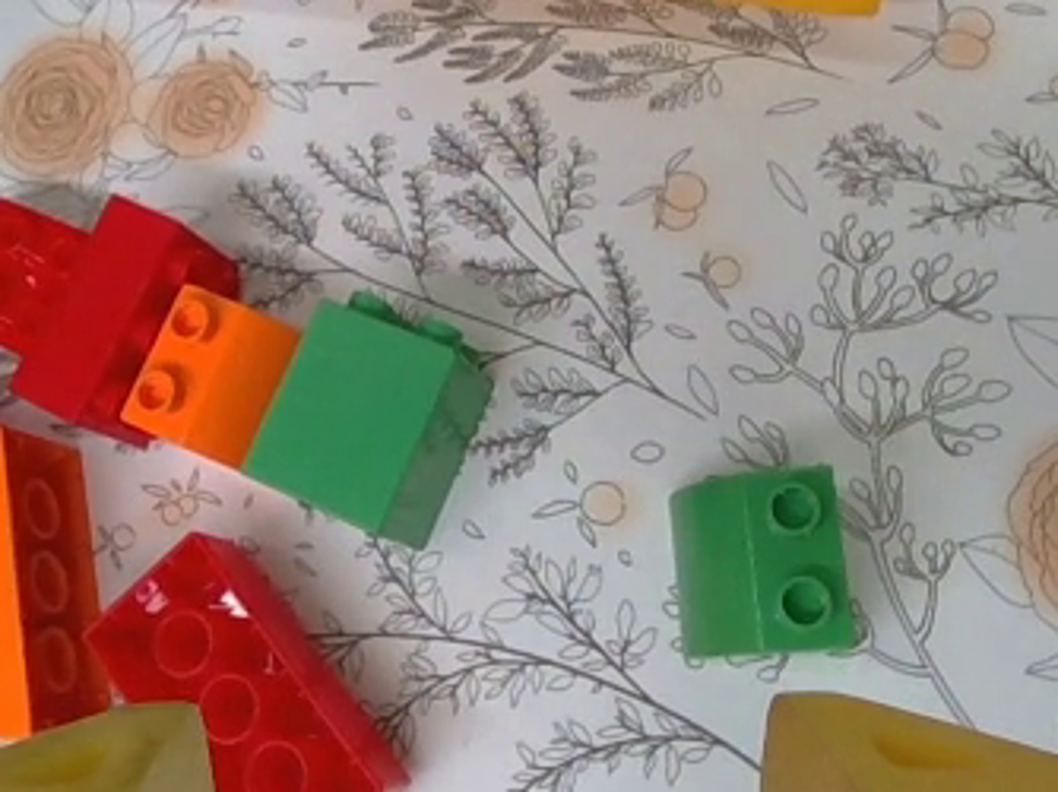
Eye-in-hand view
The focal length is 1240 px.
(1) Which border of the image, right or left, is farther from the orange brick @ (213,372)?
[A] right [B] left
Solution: A
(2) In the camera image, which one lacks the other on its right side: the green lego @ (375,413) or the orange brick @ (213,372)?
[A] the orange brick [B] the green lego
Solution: B
